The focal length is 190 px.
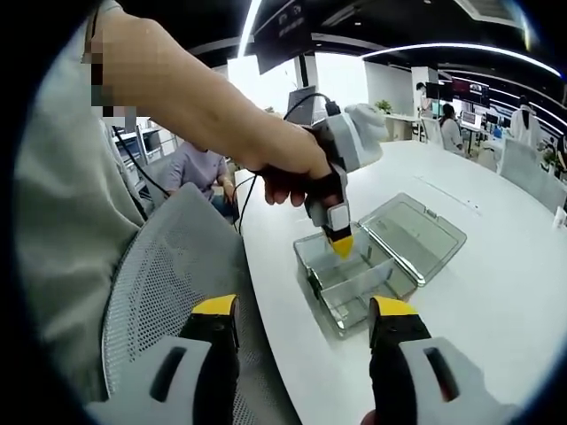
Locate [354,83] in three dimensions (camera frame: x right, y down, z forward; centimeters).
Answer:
(138.5, -320.5, 357.0)

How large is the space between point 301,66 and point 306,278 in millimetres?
1058

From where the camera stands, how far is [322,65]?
324.5 cm

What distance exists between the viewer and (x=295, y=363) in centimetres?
17.2

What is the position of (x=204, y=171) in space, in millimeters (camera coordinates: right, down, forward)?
(-577, -270, 1026)

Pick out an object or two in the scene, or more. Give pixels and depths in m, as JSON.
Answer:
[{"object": "grey chair", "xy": [168, 266], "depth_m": 0.187}, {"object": "seated person", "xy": [205, 168], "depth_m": 1.029}, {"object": "compartment box", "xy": [354, 283], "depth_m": 0.218}]

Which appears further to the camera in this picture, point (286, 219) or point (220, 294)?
point (286, 219)

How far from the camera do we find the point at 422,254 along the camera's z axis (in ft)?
0.75

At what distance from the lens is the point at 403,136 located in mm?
3264

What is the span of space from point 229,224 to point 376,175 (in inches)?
19.36

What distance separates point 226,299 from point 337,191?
0.492ft

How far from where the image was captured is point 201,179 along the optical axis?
1022mm

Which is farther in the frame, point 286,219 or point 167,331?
point 286,219

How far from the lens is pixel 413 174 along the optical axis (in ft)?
1.87

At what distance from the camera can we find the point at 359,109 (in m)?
0.17

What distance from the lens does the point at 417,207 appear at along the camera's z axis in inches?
11.33

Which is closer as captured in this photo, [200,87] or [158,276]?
[200,87]

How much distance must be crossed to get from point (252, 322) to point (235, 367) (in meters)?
0.18
